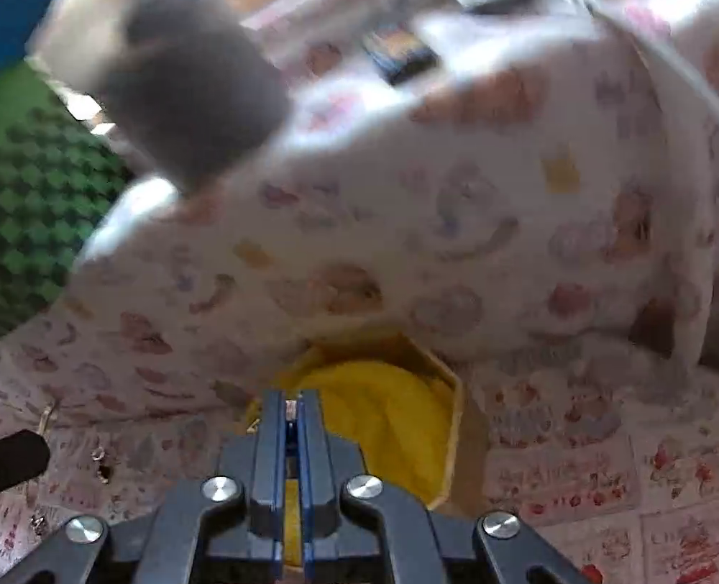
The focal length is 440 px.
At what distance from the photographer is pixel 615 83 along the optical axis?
0.396 ft

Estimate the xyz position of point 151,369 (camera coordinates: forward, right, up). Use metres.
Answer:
(0.268, -0.137, -0.053)

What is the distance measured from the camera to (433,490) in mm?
159

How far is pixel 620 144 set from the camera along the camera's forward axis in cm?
13.7

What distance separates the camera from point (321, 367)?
23.1 centimetres

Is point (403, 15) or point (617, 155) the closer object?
point (617, 155)

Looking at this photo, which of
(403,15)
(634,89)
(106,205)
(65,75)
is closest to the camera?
(634,89)

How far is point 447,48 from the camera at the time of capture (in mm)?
144

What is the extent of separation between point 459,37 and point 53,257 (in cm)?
23.5

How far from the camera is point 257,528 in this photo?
71mm

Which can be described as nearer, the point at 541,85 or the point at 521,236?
the point at 541,85

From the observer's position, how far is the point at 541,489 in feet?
0.54

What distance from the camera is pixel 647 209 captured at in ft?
0.51

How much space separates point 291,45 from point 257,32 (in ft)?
0.08

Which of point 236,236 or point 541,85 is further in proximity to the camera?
point 236,236

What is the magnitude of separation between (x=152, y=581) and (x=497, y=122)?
0.495 feet

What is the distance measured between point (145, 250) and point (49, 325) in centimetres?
12.4

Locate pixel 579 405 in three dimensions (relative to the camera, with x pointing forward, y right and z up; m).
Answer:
(0.187, 0.106, -0.053)

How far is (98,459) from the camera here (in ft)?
1.01

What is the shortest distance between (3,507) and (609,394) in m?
0.56

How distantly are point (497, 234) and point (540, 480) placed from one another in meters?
0.11

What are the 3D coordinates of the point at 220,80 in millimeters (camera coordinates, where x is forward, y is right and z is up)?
(160, -55, 87)

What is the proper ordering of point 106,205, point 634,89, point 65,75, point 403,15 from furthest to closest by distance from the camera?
1. point 106,205
2. point 403,15
3. point 65,75
4. point 634,89
